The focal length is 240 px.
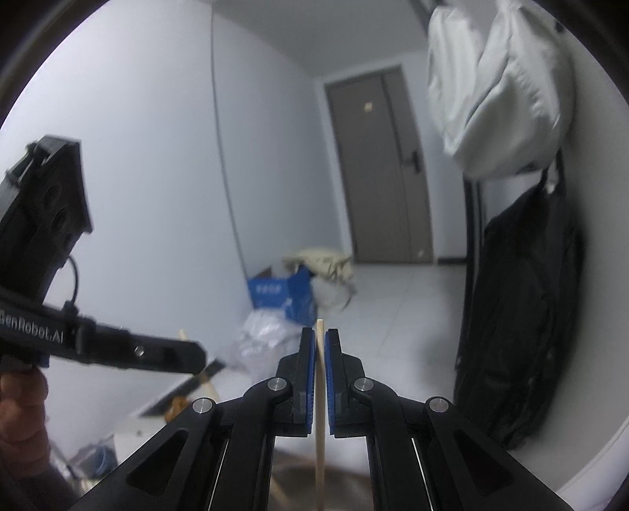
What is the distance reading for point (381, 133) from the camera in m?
2.011

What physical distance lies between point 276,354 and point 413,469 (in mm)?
1116

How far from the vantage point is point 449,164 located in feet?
5.929

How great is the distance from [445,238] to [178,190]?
2.170 meters

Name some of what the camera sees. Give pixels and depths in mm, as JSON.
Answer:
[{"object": "door", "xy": [377, 169], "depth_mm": 2168}]

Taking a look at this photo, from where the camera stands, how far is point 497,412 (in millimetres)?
242

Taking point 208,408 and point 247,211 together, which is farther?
point 247,211

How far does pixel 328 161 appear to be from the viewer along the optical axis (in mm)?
2273

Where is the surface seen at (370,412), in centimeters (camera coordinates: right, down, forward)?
(1.7, 4.7, 7.0)

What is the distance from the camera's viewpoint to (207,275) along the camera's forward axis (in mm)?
1129

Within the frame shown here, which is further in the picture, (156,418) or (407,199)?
(407,199)

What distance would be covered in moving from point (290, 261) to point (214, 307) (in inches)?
25.88

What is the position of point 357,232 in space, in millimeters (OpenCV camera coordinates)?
(385, -424, 2516)

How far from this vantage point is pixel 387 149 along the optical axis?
2044 mm

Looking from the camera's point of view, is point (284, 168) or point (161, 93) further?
point (284, 168)

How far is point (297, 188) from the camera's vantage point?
182.2 cm

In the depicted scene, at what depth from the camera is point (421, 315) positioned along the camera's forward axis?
1390 mm

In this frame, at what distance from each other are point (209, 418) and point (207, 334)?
1222mm
